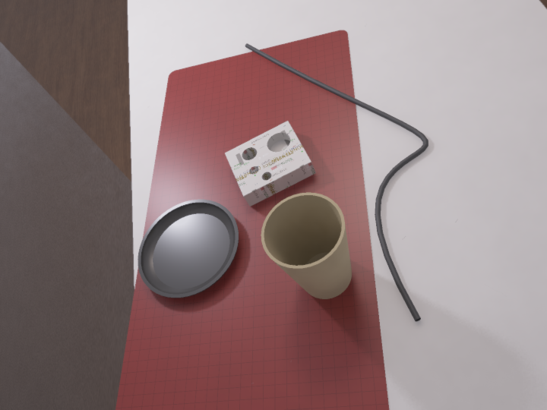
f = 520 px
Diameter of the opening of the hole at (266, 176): 0.5 inches
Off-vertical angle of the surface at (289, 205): 7 degrees
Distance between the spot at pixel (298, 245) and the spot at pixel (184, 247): 6.6 inches
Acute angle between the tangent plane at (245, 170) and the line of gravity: 90 degrees
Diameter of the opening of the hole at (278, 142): 1.3 inches
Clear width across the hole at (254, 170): 0.5 inches
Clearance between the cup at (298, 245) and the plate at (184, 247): 3.2 inches
